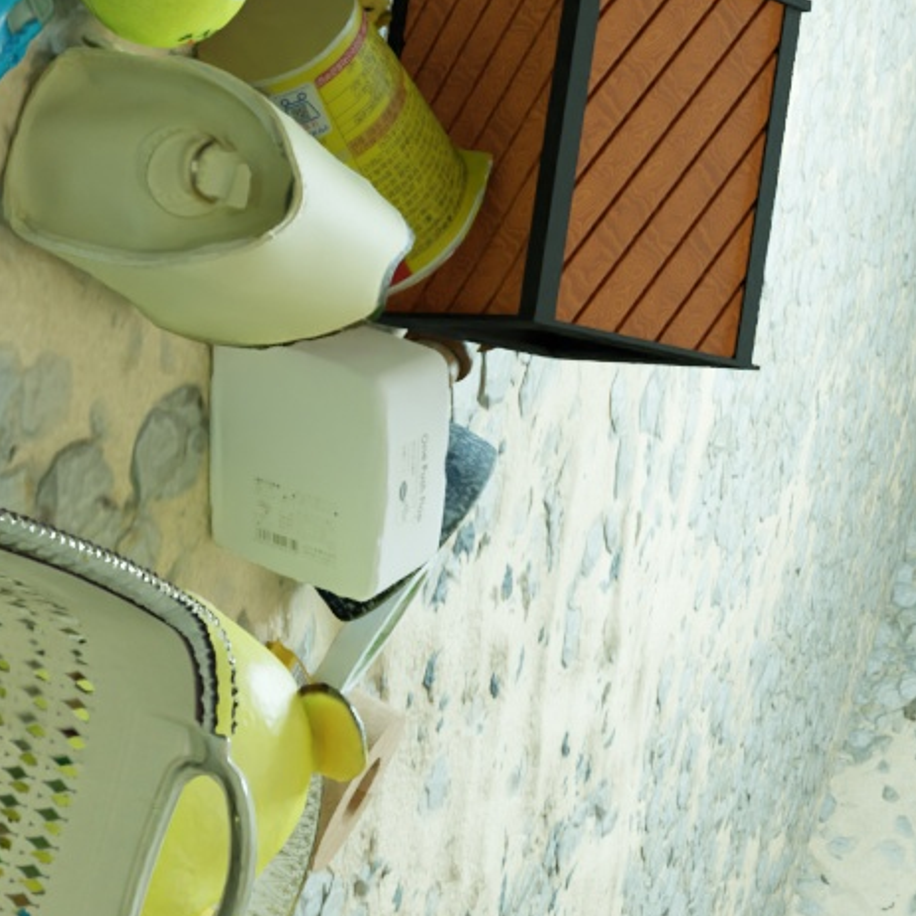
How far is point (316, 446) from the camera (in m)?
0.763
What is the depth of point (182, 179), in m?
0.617
